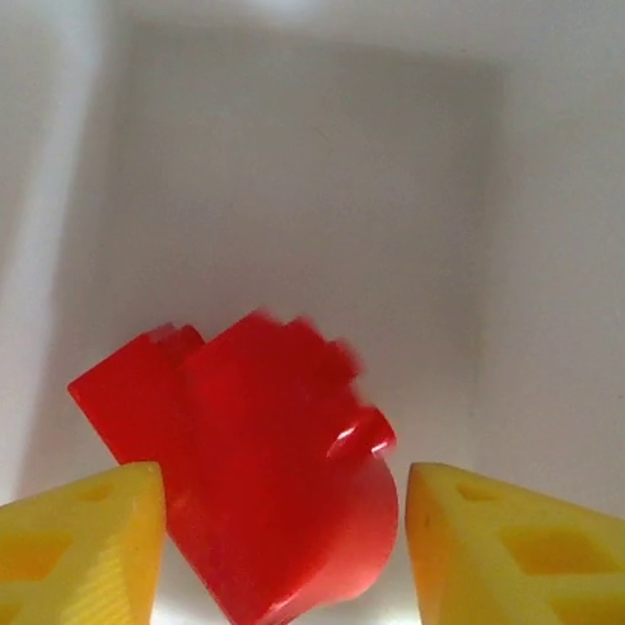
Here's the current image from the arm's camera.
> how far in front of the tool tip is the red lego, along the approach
1.2 cm
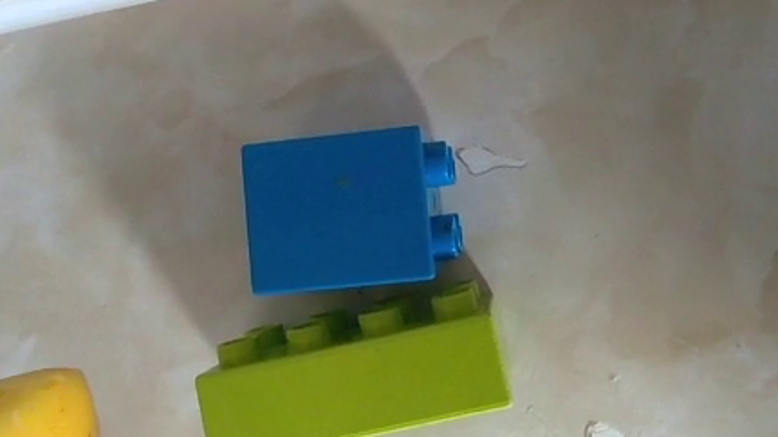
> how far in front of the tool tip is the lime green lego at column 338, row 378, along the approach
4.0 cm
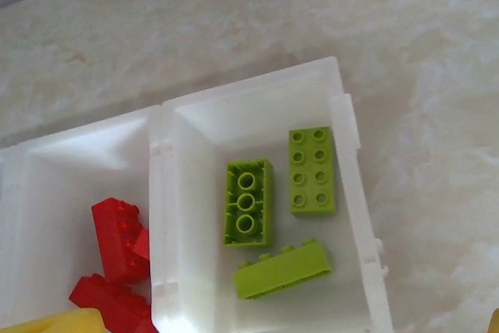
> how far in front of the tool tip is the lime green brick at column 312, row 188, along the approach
18.0 cm
